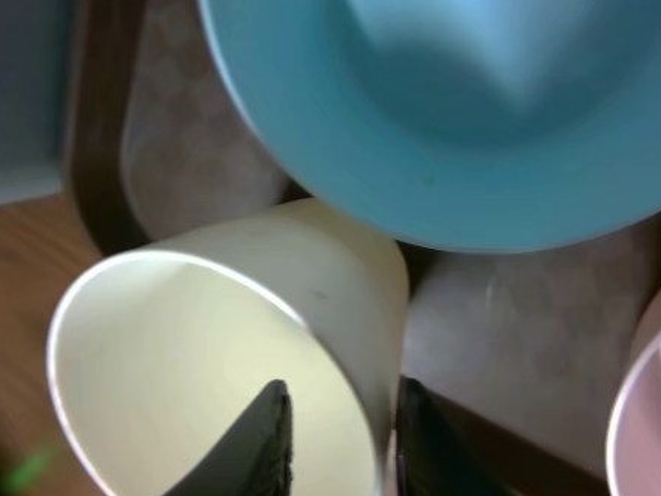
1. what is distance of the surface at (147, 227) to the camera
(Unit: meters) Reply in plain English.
The camera is 0.19 m from the surface at (147, 227).
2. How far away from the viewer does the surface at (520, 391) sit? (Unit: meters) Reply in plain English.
I'd say 0.16 m.
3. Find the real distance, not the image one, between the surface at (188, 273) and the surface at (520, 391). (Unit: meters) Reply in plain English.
That's roughly 0.12 m.
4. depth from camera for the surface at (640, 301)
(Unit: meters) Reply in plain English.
The surface at (640, 301) sits about 0.14 m away.
